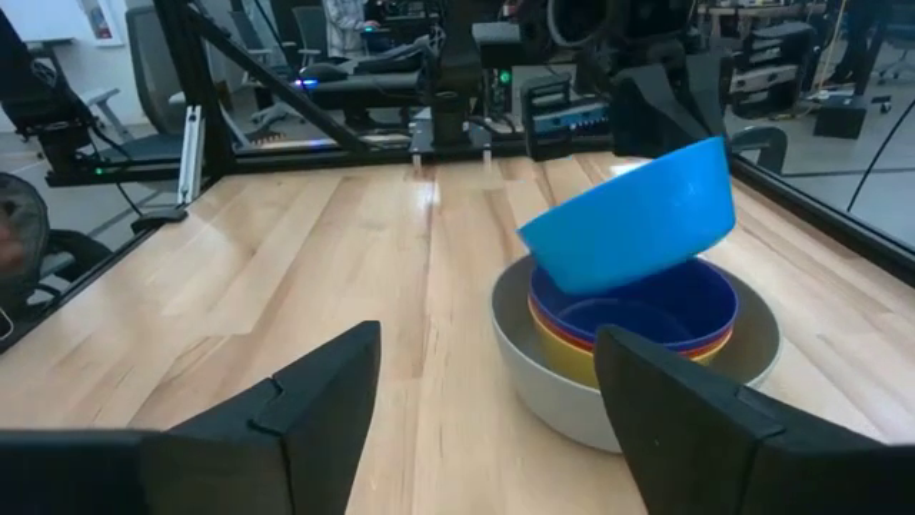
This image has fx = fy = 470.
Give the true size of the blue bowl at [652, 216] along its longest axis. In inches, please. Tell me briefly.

3.5 in, roughly.

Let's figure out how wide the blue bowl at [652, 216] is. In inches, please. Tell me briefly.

Approximately 1.8 in.

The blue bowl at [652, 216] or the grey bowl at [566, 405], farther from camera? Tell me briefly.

The grey bowl lies farther out.

